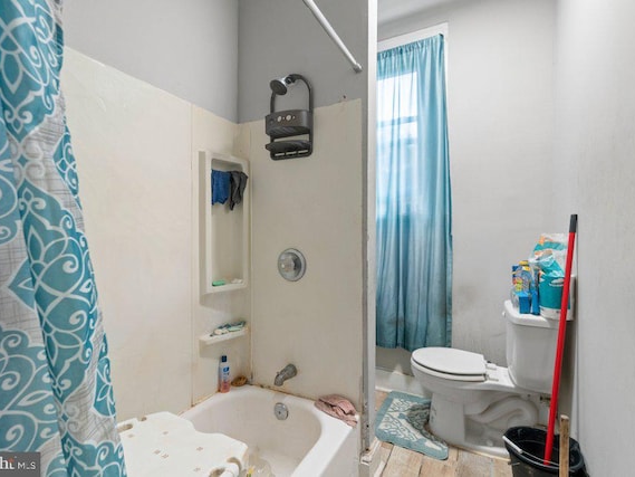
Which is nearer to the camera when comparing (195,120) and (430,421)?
(195,120)

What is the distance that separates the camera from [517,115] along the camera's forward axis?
6.35 ft

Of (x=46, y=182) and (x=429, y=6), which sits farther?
(x=429, y=6)

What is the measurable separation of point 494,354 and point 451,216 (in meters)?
0.96

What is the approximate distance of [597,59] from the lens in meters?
1.14

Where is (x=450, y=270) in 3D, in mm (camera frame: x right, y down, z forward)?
(932, 226, 2105)

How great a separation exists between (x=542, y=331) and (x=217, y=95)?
2011mm

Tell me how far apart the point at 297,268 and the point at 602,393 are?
4.09 ft

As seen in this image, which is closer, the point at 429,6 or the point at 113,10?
the point at 113,10

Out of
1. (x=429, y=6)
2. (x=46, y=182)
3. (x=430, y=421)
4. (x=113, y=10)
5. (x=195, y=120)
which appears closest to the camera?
(x=46, y=182)

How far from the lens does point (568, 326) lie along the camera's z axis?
1482mm

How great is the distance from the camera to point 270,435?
149cm

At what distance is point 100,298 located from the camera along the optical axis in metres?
1.07

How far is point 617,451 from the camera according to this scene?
34.5 inches

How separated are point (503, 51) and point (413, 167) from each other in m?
0.90

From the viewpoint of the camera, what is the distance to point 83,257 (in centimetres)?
44

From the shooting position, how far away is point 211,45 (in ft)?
5.02

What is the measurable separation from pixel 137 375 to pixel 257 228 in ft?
2.75

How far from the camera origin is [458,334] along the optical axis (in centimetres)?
210

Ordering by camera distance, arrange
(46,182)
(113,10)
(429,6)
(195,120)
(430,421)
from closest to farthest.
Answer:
(46,182)
(113,10)
(195,120)
(430,421)
(429,6)

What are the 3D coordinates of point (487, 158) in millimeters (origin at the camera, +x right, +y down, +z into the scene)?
(1149, -545, 2030)

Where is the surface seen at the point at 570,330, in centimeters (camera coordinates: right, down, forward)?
(125, 45, 147)

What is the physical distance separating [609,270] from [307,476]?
4.02 ft
